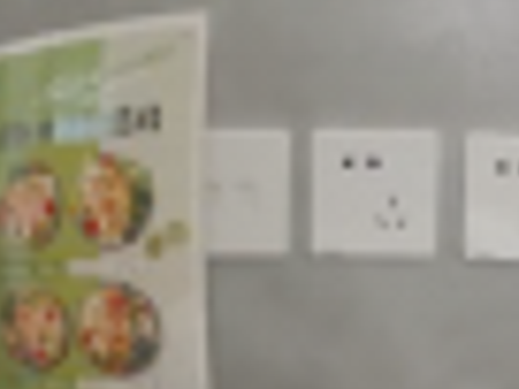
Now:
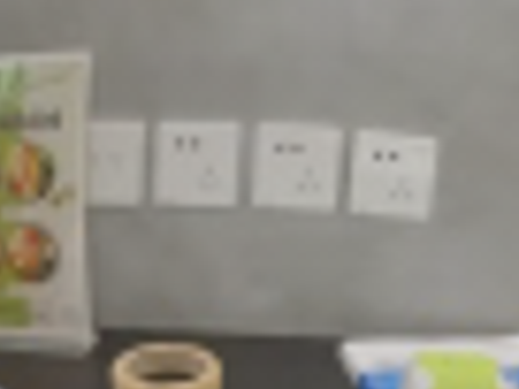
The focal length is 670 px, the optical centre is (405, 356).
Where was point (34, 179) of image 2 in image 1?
[119, 212]
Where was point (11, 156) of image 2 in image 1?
[83, 178]
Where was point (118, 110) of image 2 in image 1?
[247, 113]
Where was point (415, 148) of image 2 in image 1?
out of view
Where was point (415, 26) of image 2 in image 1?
out of view
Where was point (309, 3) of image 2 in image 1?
out of view
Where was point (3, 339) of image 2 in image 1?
out of view
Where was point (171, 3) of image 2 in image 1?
out of view
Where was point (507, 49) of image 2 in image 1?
out of view
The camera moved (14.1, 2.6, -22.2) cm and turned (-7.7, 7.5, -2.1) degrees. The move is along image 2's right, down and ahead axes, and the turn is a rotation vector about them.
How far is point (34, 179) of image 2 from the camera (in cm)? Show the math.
In image 1: (119, 212)
Lens distortion: too large to triangulate
Estimated depth ≈ 57.2 cm
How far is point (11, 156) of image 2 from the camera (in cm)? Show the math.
In image 1: (83, 178)
Lens distortion: too large to triangulate
Estimated depth ≈ 56.1 cm
